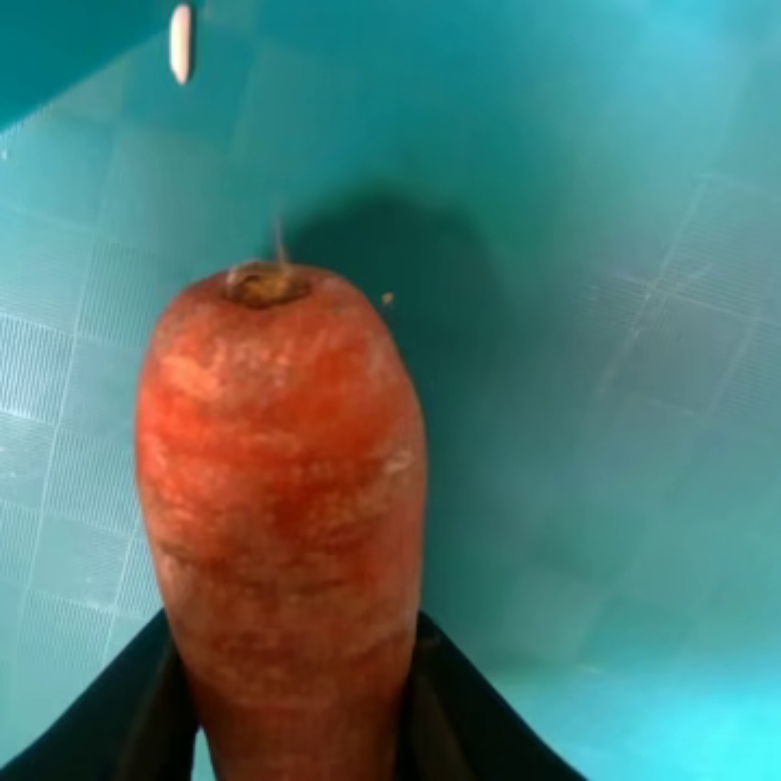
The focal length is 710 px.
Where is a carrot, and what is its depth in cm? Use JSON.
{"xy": [278, 413], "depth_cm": 6.5}
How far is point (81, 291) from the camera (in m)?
0.085
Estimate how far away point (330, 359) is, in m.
0.066
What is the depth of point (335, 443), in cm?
6.5
